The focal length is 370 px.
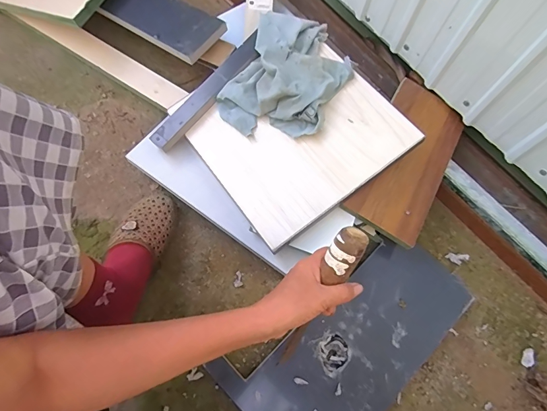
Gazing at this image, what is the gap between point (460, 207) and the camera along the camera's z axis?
0.628 m

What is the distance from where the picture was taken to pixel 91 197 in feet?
2.042

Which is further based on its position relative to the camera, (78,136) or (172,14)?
(172,14)

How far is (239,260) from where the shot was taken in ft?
1.958

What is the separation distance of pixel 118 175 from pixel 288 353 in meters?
0.409

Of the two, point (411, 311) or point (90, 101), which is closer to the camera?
point (411, 311)

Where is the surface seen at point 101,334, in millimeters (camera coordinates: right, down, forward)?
(-146, 110, 313)

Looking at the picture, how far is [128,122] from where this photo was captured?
67.7 centimetres

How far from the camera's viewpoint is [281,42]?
24.30 inches

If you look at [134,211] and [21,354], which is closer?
[21,354]

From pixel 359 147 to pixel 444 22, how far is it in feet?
0.746

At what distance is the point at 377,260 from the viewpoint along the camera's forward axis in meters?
0.606

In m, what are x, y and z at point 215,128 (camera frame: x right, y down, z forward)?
(-0.095, -0.126, 0.601)

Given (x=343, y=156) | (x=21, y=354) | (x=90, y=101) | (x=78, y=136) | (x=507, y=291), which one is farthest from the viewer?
(x=90, y=101)

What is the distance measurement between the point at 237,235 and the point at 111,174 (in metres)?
0.256

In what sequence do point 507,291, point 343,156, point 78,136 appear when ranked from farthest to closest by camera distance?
point 507,291 > point 343,156 > point 78,136

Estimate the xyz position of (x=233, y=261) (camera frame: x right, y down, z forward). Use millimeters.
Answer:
(-65, 91, 596)

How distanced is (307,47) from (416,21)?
7.01 inches

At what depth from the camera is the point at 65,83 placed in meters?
0.715

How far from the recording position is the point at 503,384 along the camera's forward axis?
56.5 cm

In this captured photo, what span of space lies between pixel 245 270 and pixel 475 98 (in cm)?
46.1

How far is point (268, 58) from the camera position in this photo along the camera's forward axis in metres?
0.571

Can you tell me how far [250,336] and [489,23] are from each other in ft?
1.690
